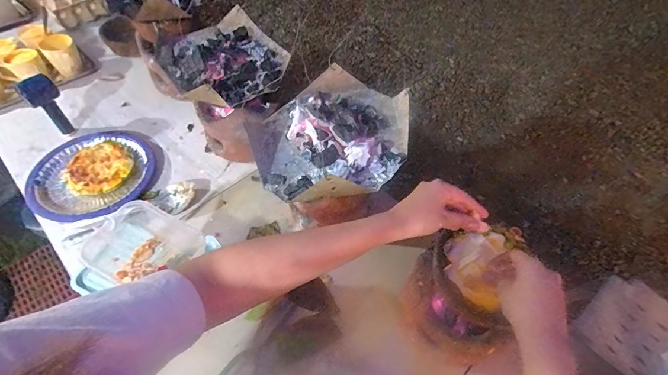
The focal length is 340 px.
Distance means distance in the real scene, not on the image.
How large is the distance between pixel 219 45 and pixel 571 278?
69.33 inches

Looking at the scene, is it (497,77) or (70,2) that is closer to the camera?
(70,2)

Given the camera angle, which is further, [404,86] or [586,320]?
[404,86]

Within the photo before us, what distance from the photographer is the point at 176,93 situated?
0.928 meters

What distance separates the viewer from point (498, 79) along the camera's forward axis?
2.379 m

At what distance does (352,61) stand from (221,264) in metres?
2.454

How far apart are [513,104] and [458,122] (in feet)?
1.416

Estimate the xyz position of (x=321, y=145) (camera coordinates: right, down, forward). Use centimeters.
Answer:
(-2.1, -7.0, 56.3)

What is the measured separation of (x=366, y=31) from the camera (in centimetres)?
264.3

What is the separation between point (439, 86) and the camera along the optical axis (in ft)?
7.590

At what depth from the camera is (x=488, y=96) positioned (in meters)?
2.287

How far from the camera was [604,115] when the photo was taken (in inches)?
82.90

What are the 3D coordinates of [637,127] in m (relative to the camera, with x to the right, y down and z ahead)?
(1.797, -0.356, 2.009)

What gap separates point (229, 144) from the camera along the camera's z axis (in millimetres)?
782

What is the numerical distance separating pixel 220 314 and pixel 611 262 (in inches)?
73.25

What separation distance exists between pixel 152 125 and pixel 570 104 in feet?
7.950

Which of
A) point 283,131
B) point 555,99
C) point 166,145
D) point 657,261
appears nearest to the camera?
point 283,131

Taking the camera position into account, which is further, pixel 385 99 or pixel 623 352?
pixel 623 352

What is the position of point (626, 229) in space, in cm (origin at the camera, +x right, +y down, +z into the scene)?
(144.6, 20.9, 167.5)

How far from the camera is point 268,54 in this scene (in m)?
0.715

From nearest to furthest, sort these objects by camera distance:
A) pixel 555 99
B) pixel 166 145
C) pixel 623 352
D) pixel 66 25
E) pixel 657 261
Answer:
pixel 166 145 → pixel 623 352 → pixel 66 25 → pixel 657 261 → pixel 555 99

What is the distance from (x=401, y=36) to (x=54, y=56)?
7.542ft

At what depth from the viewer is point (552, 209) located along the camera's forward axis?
1731mm
